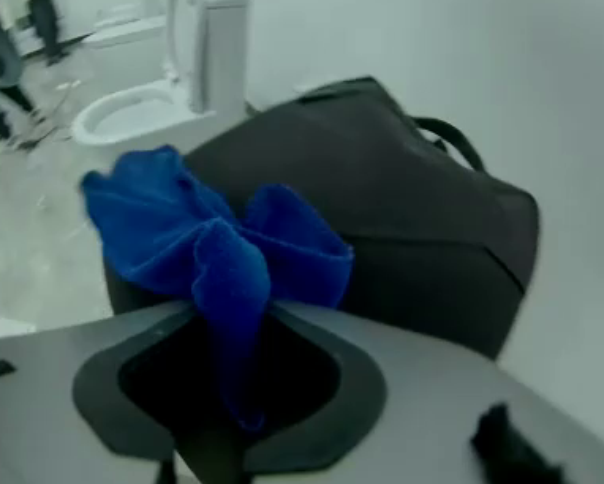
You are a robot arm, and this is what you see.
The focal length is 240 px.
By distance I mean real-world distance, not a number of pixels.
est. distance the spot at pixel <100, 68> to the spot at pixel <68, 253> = 106 cm
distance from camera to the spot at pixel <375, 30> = 52 cm
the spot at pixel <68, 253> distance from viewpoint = 71 cm
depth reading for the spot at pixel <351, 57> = 63 cm
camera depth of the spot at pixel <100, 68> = 77 cm
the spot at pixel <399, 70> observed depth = 55 cm
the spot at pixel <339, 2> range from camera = 53 cm
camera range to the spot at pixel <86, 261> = 72 cm
